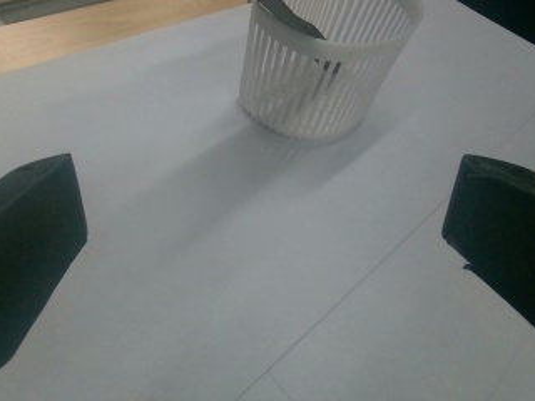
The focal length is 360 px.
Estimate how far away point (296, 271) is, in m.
0.233
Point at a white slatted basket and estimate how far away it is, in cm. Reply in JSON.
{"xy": [313, 79], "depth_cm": 24.2}
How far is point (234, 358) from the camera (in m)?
0.197
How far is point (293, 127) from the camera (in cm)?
28.3
